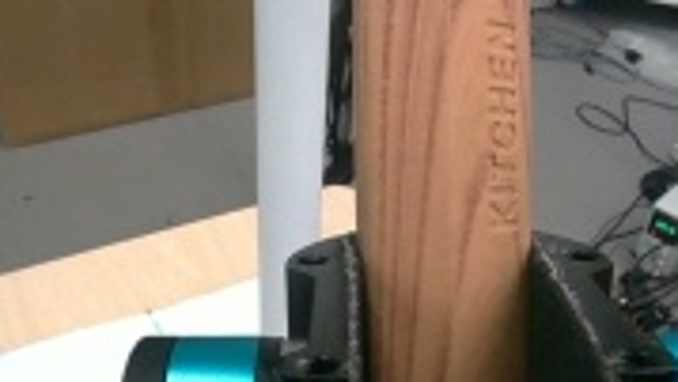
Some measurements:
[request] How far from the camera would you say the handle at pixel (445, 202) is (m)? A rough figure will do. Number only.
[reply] 0.10
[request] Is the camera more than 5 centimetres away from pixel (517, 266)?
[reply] Yep
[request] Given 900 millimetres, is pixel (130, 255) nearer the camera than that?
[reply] Yep
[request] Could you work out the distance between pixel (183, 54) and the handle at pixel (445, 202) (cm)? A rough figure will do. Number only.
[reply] 193
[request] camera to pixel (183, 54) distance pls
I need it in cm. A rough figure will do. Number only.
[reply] 197
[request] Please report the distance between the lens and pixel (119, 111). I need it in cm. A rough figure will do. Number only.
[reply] 196
